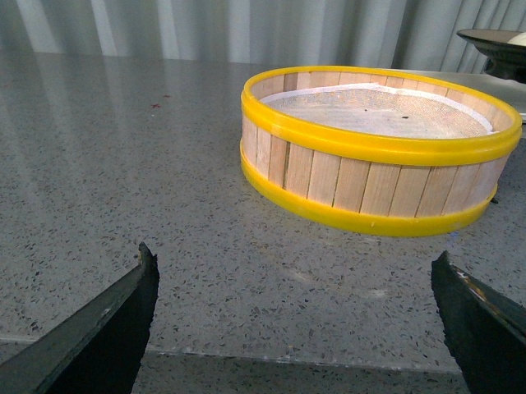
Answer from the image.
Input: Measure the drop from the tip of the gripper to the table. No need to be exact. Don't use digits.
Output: Sixty-one millimetres
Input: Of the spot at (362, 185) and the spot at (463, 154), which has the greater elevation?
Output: The spot at (463, 154)
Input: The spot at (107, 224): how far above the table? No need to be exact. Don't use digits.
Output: Zero millimetres
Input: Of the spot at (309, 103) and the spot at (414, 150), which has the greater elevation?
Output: The spot at (414, 150)
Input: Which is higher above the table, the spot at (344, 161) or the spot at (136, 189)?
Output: The spot at (344, 161)
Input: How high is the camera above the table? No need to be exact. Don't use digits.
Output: One hundred thirty-three millimetres
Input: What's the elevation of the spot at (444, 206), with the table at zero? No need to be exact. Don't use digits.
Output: Twenty-three millimetres
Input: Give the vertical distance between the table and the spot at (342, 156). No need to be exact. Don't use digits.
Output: Fifty-two millimetres
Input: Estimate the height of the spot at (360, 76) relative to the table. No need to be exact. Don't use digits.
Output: Fifty-eight millimetres
